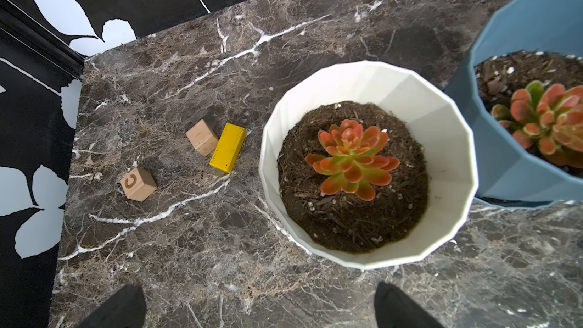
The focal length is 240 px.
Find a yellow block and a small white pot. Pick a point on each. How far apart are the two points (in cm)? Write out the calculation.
Yellow block: at (229, 145), depth ≈ 31.5 cm
Small white pot: at (378, 83), depth ≈ 19.0 cm
Difference in the image plane ≈ 14.0 cm
Depth difference = 31.5 - 19.0 = 12.5 cm
Straight-line distance = √(difference in the image plane² + depth difference²) = √(14.0² + 12.5²) = 18.8 cm
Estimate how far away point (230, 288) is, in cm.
27.7
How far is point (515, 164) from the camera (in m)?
0.148
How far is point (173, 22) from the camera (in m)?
0.449
